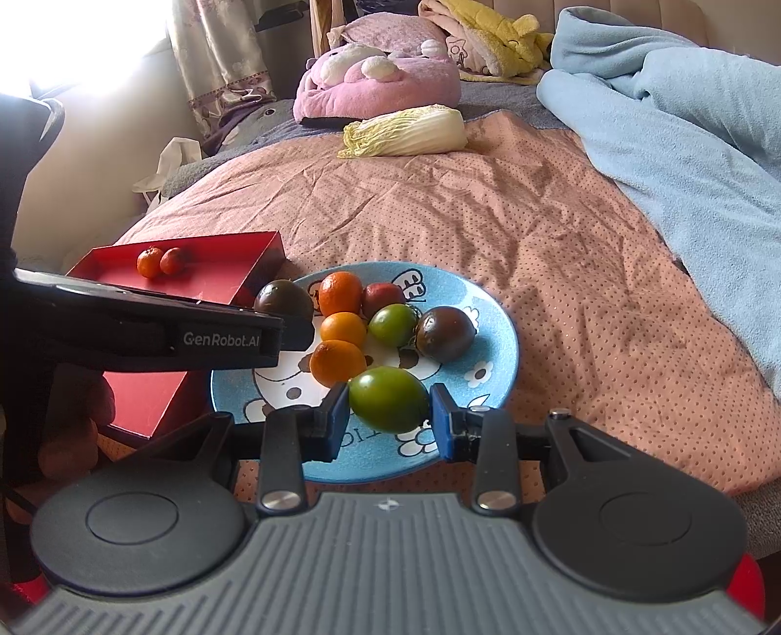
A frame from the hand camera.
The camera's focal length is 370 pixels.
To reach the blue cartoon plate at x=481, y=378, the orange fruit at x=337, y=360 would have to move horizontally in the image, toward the right.
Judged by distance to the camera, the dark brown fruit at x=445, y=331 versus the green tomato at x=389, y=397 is farther.
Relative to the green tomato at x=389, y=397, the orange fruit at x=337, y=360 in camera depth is farther.
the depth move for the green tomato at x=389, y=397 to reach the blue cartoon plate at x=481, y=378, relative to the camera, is farther
